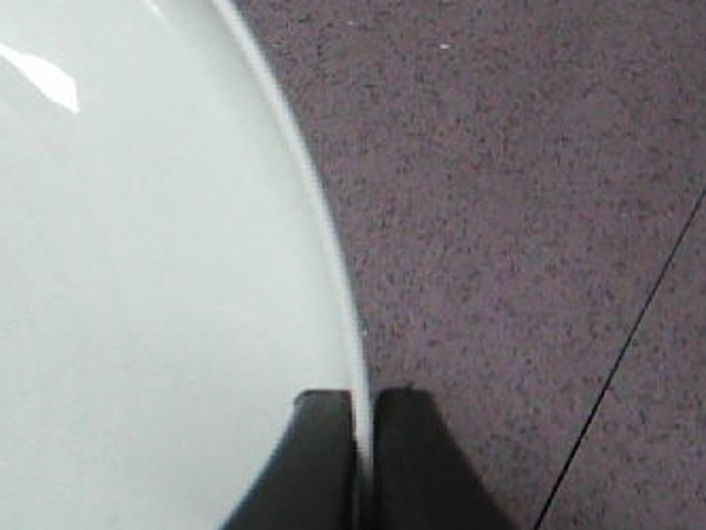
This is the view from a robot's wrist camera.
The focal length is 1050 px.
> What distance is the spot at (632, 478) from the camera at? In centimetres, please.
Somewhere near 46 cm.
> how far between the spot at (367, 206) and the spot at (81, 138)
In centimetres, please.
That's roughly 38 cm.
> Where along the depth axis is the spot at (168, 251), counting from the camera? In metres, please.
Its depth is about 0.15 m.
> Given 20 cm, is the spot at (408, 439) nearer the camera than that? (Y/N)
Y
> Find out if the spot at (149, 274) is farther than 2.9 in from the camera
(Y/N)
Y
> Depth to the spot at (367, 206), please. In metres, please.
About 0.52 m from the camera.
